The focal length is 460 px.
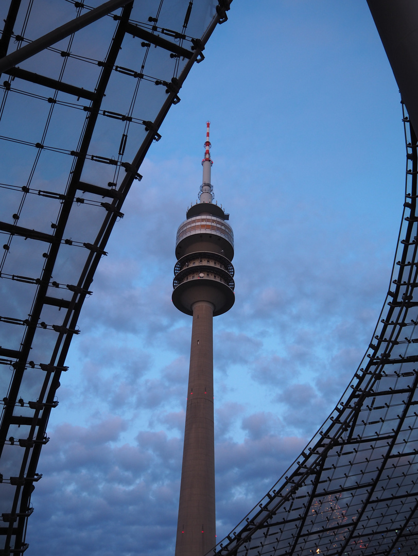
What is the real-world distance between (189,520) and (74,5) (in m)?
56.5

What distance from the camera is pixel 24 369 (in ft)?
77.3

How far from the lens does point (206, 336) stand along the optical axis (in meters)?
71.1

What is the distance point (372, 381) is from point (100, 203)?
23.5m

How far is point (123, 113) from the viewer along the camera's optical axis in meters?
21.0

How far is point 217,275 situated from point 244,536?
4508cm

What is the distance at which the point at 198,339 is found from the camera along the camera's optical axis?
70562mm

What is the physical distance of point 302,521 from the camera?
38438 mm

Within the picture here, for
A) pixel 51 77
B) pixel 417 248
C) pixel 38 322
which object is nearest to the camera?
pixel 51 77

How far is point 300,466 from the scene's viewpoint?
34906 mm

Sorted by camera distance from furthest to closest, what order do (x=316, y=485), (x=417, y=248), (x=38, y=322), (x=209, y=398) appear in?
(x=209, y=398), (x=316, y=485), (x=417, y=248), (x=38, y=322)

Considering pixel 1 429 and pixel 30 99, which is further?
pixel 1 429

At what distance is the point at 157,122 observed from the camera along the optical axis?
21.1 meters

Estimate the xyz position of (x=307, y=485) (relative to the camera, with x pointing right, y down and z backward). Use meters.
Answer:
(7.82, 16.47, -36.53)

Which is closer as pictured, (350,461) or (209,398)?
(350,461)

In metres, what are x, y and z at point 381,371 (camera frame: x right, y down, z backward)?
(12.45, 6.74, -33.22)

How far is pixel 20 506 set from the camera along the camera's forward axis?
968 inches

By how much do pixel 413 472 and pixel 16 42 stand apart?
131 ft

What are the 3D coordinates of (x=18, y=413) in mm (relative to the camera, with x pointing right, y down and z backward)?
(-9959, 7102, -24125)

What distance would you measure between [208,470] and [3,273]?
47.1 m

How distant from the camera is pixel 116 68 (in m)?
20.0

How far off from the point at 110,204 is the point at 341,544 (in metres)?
38.2
